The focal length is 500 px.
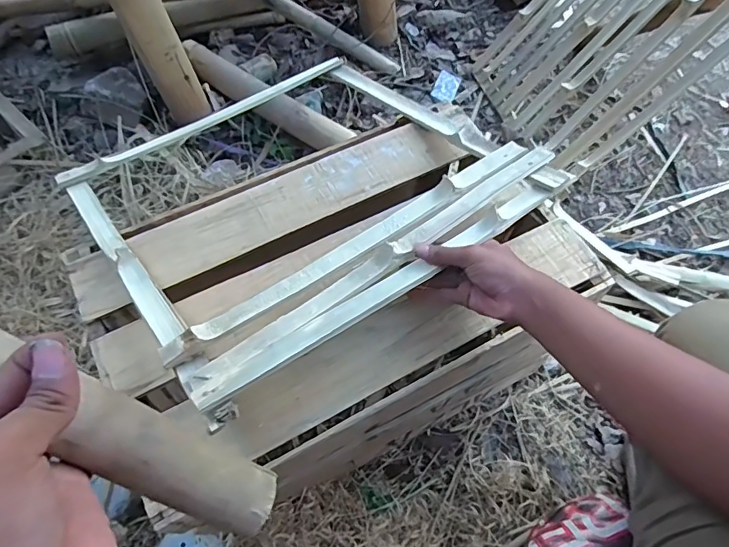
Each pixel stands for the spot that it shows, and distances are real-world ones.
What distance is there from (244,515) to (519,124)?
108.1 centimetres

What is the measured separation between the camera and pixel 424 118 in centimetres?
71.4

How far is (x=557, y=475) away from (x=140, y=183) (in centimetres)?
101.1

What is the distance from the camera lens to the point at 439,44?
52.69 inches

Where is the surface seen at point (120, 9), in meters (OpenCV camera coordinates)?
(-0.458, -0.497, 0.933)

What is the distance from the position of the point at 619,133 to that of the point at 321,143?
700 mm

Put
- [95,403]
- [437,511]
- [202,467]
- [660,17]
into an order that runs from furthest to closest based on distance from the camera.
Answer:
[660,17] > [437,511] > [202,467] > [95,403]

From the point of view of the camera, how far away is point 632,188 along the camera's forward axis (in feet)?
3.599

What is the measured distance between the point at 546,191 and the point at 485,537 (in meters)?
0.541

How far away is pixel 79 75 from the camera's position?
4.268 ft

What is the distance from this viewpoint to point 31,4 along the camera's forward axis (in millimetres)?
1102

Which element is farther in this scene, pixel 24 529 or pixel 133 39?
pixel 133 39

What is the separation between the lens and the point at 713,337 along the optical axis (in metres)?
0.447

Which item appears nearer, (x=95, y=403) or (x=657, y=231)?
(x=95, y=403)

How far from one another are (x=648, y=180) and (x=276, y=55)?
38.22 inches

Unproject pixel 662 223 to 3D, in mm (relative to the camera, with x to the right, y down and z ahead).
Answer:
(631, -106, 1048)

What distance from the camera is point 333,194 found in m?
0.681

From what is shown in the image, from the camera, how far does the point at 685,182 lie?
1.104m

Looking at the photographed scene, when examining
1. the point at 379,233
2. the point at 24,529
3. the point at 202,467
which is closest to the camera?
the point at 24,529

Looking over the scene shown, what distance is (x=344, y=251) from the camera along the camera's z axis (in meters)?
0.574

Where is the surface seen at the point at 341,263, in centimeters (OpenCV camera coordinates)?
(-2.6, -1.1, 56.3)

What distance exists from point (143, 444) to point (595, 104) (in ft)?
3.467

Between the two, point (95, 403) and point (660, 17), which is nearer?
point (95, 403)
